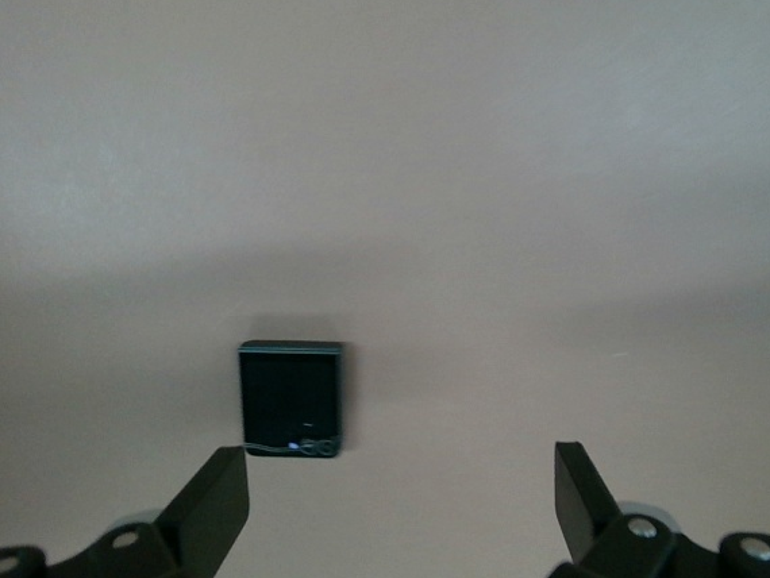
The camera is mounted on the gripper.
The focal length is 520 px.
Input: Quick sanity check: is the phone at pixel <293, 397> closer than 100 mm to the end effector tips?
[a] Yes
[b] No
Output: b
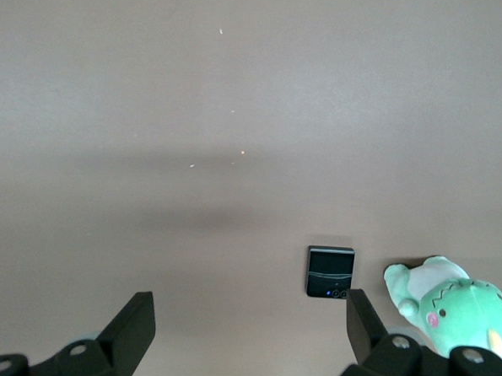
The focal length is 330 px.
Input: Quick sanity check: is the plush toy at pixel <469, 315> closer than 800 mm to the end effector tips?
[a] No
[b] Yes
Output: b
